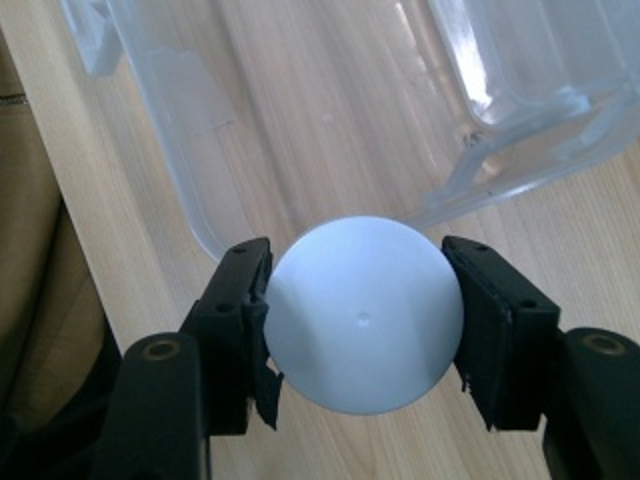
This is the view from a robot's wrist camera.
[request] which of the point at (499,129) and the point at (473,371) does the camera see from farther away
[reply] The point at (499,129)
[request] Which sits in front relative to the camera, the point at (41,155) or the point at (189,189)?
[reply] The point at (189,189)
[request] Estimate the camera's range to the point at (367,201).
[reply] Roughly 263 mm
